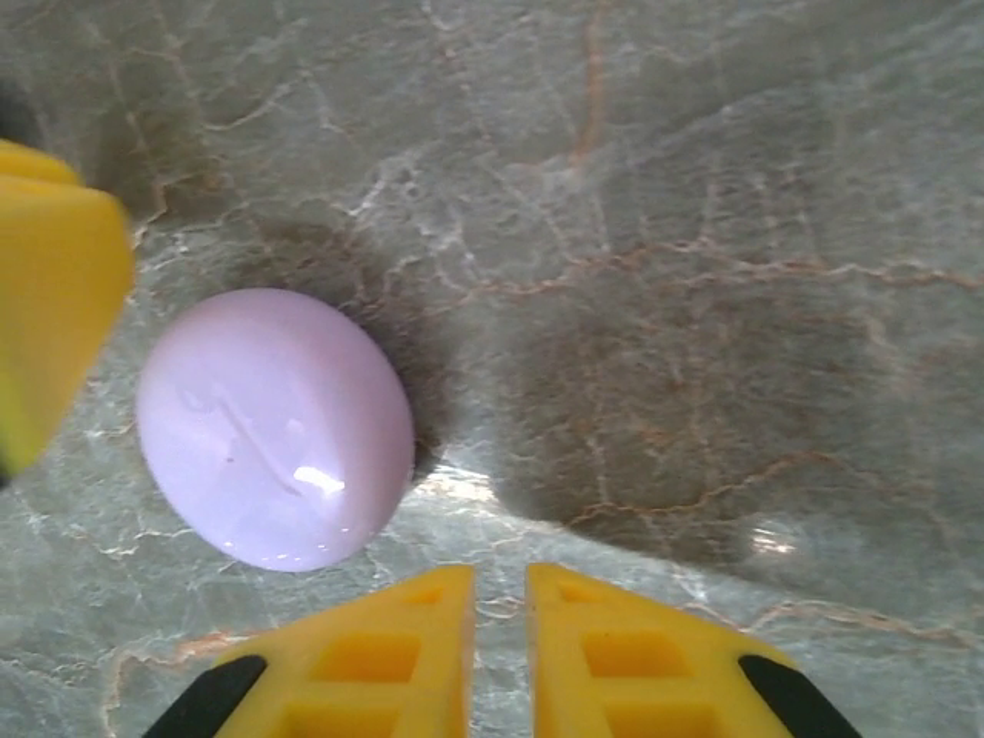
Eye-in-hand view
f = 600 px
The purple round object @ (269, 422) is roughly 2 inches across.
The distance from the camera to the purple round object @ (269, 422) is 4 inches.
